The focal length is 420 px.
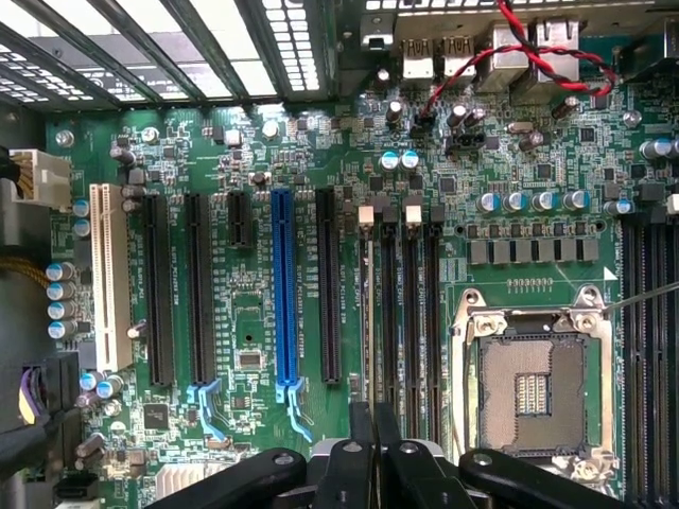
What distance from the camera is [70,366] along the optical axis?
0.648 feet

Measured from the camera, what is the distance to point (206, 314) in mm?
200

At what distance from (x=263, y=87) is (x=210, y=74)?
0.024 meters

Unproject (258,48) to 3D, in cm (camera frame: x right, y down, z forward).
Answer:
(-2.8, -7.4, 14.5)

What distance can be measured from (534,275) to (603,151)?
0.222 ft

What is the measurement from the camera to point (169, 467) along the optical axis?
0.202m

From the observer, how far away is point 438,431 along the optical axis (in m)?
0.200

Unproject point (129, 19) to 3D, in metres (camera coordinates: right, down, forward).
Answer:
(-0.064, -0.074, 0.128)

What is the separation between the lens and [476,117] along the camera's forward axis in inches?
7.32

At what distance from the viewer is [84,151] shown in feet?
0.661

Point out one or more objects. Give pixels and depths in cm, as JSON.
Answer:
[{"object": "open CPU socket", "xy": [530, 392], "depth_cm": 19.9}, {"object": "ram", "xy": [367, 309], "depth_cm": 20.0}]

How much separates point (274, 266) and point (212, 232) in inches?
1.39

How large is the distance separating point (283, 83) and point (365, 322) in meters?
0.114

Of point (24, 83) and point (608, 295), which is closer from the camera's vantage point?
point (24, 83)

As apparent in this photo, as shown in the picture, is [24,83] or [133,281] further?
[133,281]

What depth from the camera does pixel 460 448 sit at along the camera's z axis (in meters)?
0.199

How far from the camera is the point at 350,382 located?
0.202 metres
